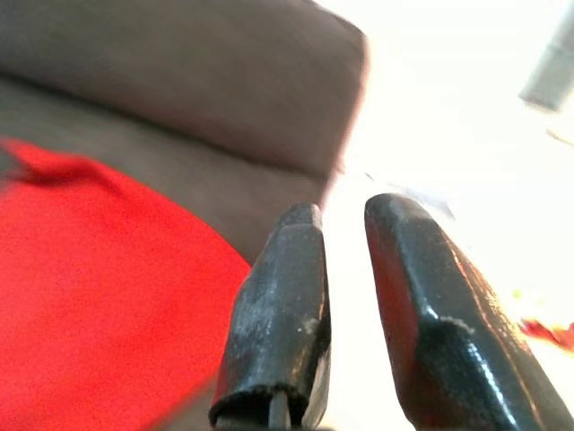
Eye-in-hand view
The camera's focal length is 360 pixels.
Query: Guess how far point (78, 344) is from the lens. Round it.
Result: Approximately 32 centimetres.
Query: Guess how far point (135, 288) is from the lens. Round it.
Result: Approximately 37 centimetres.
Query: Guess how far point (201, 231) is from the lens. Round it.
Result: Approximately 46 centimetres.
Query: Guess how far point (55, 253) is from the lens. Round it.
Result: Approximately 38 centimetres.
Query: Guess how far point (118, 356) is from the lens. Round it.
Result: Approximately 33 centimetres.
Query: Guess how far point (416, 243) is from the lens. Round it.
Result: Approximately 7 centimetres.
Query: Work out how far point (56, 413) is from the camera's viewpoint. Round it.
Result: 28 centimetres, roughly.
